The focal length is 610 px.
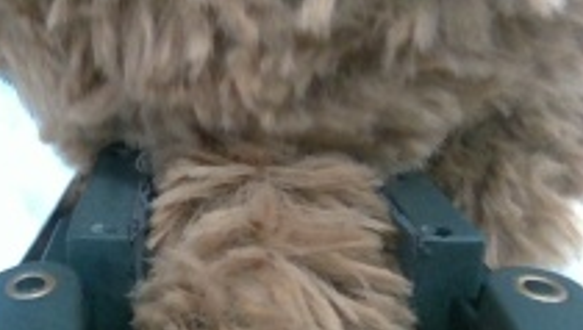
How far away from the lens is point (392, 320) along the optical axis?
7.5 centimetres

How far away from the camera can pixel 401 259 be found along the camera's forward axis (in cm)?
7.9

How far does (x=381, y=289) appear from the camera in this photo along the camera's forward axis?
7.6 centimetres

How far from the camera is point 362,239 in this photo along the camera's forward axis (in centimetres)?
7.8

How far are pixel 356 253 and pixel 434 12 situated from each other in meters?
0.031

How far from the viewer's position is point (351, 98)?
0.080 metres

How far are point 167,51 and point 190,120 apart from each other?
10 millimetres

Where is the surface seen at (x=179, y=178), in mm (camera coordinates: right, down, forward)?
(-15, 2, 80)

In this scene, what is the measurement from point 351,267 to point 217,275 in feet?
0.053

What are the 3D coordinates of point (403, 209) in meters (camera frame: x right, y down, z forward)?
(0.014, 0.006, 0.080)

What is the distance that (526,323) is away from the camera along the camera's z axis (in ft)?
0.223

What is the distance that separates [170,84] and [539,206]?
57 millimetres

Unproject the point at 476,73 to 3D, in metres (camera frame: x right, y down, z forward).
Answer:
(0.023, -0.012, 0.080)

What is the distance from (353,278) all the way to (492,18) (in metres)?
0.035

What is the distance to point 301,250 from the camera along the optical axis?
0.249 feet

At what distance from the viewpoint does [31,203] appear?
140 mm

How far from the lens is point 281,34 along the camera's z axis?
0.074 metres
